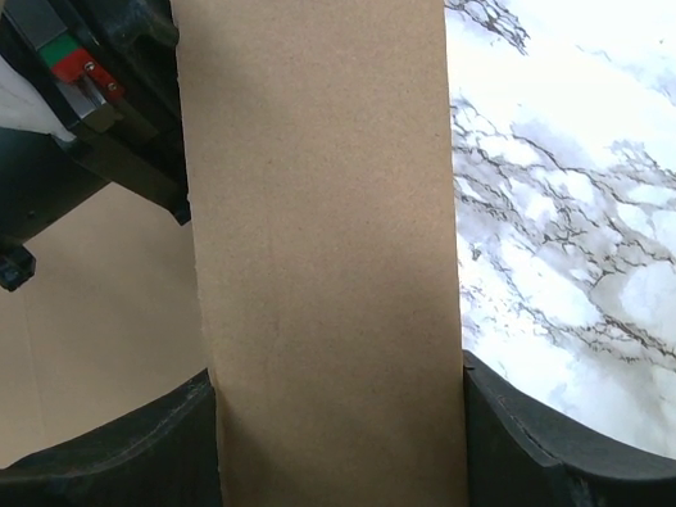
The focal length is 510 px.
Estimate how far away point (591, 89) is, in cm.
29.0
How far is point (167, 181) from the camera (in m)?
0.156
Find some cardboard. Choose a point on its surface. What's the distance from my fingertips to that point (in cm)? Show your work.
Where the fingertips would meet: at (347, 362), depth ≈ 14.9 cm
Cardboard: at (317, 105), depth ≈ 10.9 cm
Ahead = object depth - fingertip depth = 10.9 - 14.9 = -4.0 cm
Right of the fingertips ≈ -0.5 cm
Down from the fingertips ≈ -6.1 cm
Distance = √(ahead² + right² + down²) = √((-4.0)² + (-0.5)² + (-6.1)²) = 7.3 cm
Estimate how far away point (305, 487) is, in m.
0.116
